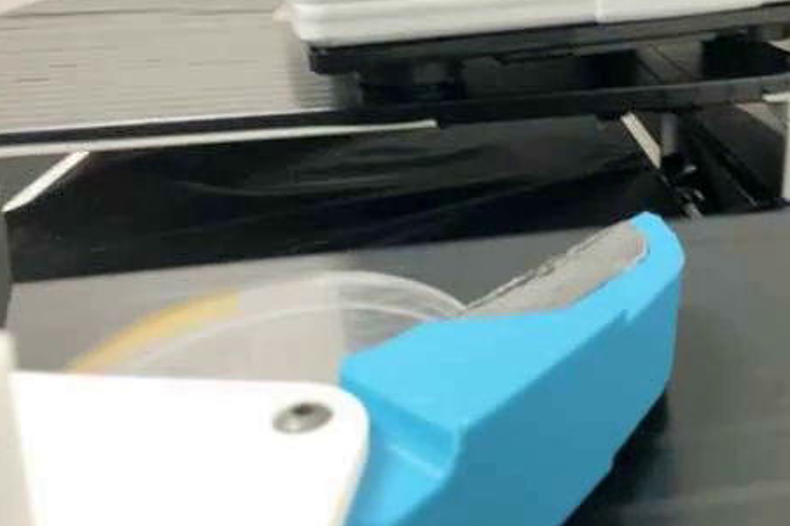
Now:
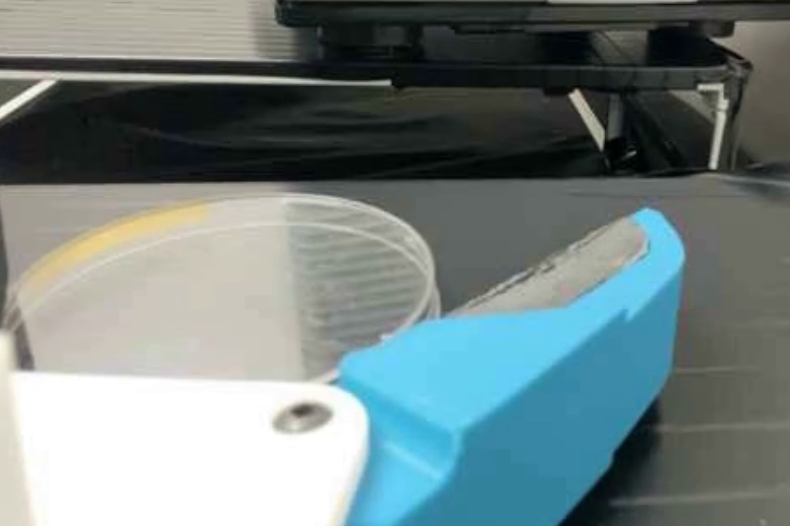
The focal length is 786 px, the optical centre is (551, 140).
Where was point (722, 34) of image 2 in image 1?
[783, 36]
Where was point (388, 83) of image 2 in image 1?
[431, 122]
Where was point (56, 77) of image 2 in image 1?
[90, 148]
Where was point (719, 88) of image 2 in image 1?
[789, 97]
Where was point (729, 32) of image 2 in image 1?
out of view
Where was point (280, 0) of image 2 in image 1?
[313, 47]
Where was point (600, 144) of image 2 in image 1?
[656, 162]
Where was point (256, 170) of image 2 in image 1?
[303, 217]
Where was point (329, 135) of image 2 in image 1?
[374, 174]
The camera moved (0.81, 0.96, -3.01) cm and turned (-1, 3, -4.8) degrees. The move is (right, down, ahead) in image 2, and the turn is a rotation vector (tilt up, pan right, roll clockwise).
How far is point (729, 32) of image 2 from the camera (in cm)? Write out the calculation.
In image 1: out of view, so can't triangulate
Estimated depth ≈ 50.3 cm
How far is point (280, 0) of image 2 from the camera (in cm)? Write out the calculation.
In image 1: (313, 47)
Lens distortion: small
With the camera's turn undone = (313, 47) rotated by (1, -3, 4.8) degrees = (276, 10)
Disparity in y = 10 - 0 = 10 px
Pixels from centre = 10 - 140 = -130 px
Depth = (focal length × move down - pixels from centre × move ahead) / disparity = (786 × 0.96 - (-130) × (-3.01)) / 10 = (754.56 - 391.3) / 10 = 363.26 / 10 = 36.3 cm
